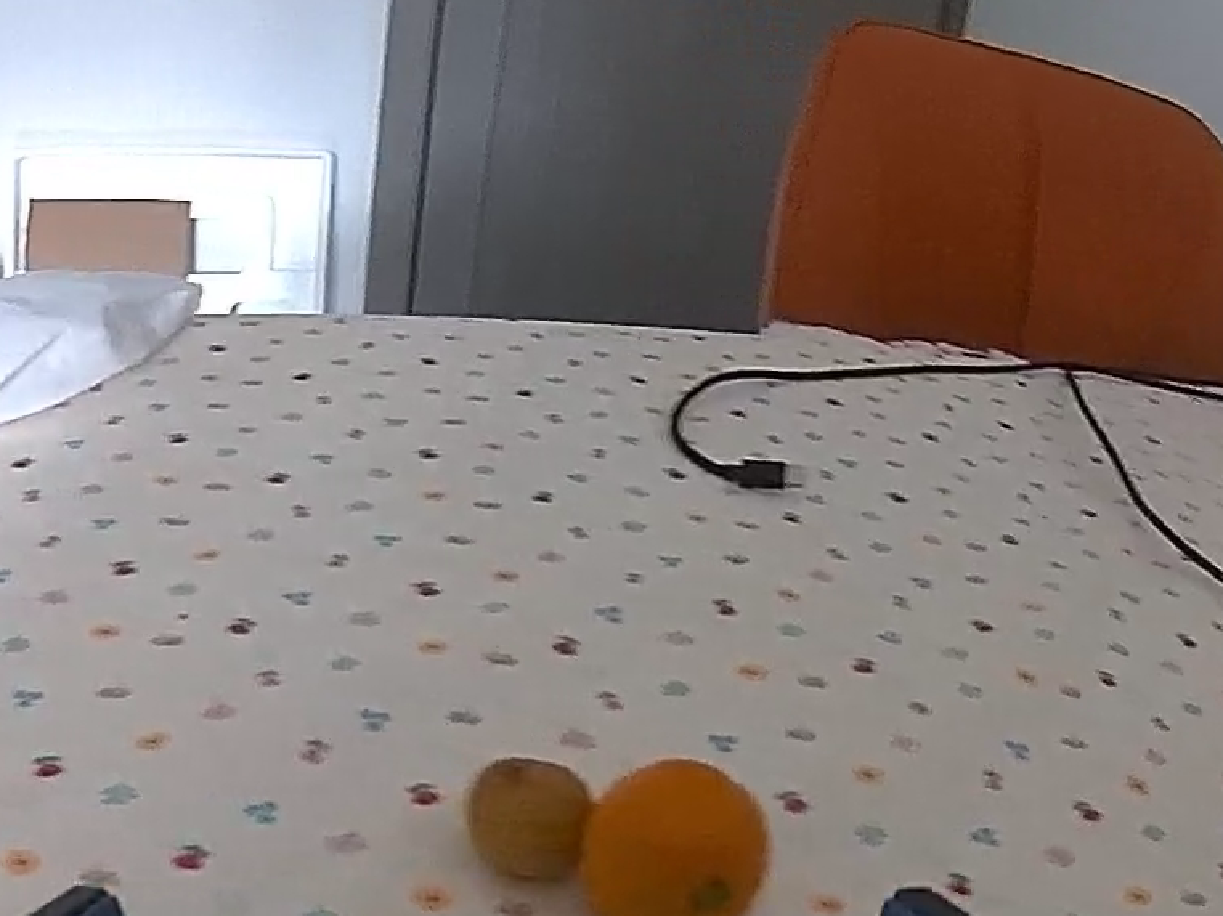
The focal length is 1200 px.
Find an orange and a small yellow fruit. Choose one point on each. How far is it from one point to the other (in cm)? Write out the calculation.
Orange: pixel (678, 844), depth ≈ 23.0 cm
Small yellow fruit: pixel (525, 807), depth ≈ 25.1 cm
Offset in the image plane ≈ 3.0 cm
Depth offset = 25.1 - 23.0 = 2.1 cm
Straight-line distance = √(offset in the image plane² + depth offset²) = √(3.0² + 2.1²) = 3.7 cm
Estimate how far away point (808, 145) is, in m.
0.70
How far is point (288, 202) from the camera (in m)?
1.63
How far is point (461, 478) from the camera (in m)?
0.41
